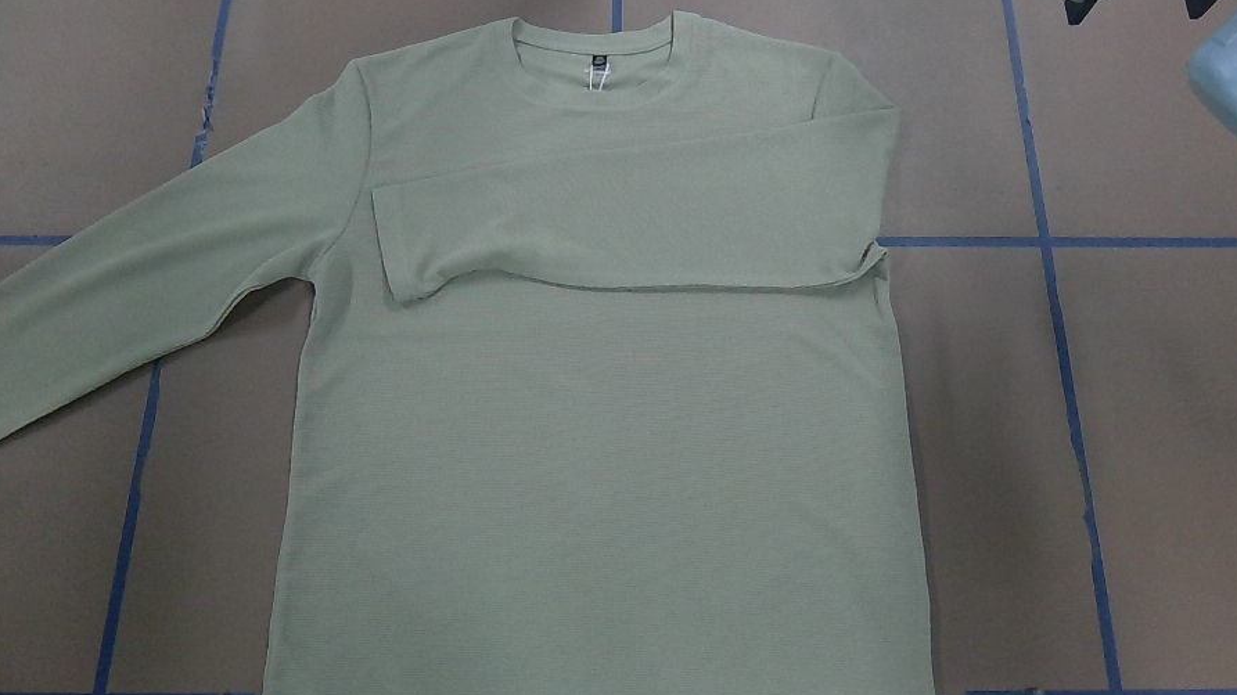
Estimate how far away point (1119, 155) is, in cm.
93.6
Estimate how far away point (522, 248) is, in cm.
87.1
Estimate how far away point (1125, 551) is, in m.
0.799
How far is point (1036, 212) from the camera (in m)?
0.910
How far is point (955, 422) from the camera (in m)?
0.842
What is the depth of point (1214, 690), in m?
0.764
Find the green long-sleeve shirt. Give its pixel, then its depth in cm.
(590, 416), 83.5 cm
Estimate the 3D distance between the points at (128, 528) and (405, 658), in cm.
25.7
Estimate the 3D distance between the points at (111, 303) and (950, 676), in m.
0.785
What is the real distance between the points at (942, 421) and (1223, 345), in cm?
26.7
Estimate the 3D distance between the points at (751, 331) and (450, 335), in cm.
26.7
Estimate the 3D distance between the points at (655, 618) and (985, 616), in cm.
26.8
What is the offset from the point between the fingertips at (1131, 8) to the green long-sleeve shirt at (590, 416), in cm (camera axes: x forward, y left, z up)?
11.5, 40.7, -31.0
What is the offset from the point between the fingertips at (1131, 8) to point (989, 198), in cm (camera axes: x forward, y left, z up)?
20.0, 3.3, -10.8
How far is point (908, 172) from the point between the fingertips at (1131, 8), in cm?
24.9
